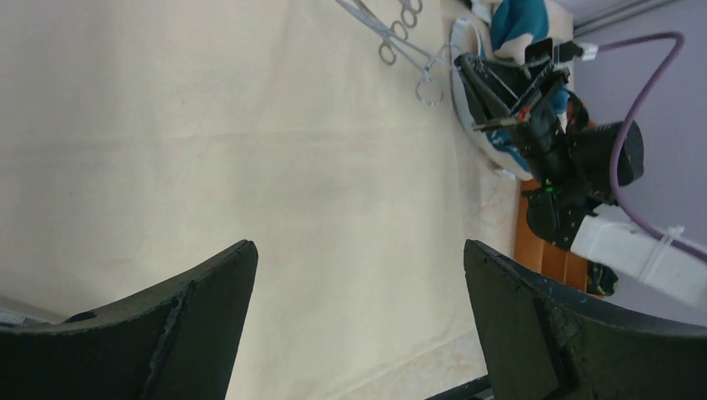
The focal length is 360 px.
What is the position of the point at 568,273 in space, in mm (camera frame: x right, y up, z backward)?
(383, -135, -656)

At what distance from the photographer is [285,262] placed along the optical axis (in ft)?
1.243

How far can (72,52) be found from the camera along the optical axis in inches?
10.97

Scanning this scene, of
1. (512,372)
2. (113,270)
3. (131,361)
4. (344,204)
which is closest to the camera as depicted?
(131,361)

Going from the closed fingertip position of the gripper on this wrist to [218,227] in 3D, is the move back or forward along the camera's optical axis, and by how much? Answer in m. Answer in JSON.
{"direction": "forward", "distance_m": 0.191}

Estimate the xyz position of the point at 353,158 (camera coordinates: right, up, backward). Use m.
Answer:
(-0.007, 0.050, -0.433)

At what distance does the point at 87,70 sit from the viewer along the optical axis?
0.284 meters

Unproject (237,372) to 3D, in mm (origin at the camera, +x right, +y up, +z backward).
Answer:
(-119, -167, -348)

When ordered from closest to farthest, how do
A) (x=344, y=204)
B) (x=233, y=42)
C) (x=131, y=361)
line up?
(x=131, y=361), (x=233, y=42), (x=344, y=204)

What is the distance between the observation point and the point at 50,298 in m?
0.268

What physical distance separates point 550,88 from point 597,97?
1.728 feet

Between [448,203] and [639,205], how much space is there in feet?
1.603

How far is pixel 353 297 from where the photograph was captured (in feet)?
1.406

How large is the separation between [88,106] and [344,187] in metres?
0.250

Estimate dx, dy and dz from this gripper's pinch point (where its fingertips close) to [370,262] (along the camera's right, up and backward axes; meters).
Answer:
(0.014, -0.057, -0.295)

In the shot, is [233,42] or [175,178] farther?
[233,42]

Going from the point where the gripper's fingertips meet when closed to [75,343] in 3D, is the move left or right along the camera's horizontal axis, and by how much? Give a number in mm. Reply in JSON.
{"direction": "left", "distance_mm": 44}

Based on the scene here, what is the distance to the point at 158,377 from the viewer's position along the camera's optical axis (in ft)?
0.254

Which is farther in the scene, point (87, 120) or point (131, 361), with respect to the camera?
point (87, 120)

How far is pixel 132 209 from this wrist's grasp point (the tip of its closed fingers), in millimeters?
243

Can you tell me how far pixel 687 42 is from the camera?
679mm

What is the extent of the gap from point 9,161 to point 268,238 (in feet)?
0.677

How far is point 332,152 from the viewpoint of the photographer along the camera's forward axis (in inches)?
16.38

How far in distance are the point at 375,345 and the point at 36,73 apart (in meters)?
0.421

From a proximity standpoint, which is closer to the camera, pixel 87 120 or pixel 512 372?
pixel 512 372

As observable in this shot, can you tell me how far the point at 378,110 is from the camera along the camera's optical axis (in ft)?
1.504

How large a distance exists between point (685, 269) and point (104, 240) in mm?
539
